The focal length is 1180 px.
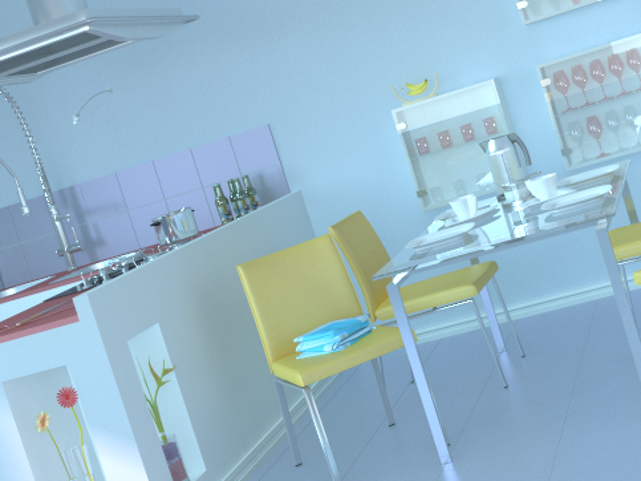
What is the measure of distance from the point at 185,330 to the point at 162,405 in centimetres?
26

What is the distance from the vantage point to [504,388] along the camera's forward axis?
4.07m

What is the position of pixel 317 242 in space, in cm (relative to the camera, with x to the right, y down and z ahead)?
(-1, 1, 398)

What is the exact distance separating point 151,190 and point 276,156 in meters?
0.63

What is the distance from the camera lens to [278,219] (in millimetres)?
4902

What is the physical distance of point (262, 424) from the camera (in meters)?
4.26

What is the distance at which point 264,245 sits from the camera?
4.70 metres

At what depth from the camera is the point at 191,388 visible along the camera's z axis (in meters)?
3.84

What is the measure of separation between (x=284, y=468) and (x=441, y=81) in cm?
184

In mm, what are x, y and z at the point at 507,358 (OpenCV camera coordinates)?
(711, 445, 4465)

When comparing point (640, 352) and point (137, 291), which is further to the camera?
point (137, 291)

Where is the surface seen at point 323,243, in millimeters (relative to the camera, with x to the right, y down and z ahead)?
(10, 10, 3982)

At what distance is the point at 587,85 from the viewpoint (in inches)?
183

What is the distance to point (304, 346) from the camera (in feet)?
12.3

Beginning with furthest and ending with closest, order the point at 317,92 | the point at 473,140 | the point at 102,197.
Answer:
the point at 102,197
the point at 317,92
the point at 473,140

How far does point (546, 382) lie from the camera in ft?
13.1

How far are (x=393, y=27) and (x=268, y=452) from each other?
6.20ft

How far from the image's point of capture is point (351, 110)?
5.11 m

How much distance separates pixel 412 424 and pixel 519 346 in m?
0.62

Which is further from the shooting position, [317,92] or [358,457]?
[317,92]

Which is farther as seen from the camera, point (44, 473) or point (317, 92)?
point (317, 92)

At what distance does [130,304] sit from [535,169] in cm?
204

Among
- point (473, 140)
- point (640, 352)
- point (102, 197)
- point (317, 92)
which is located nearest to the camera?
point (640, 352)
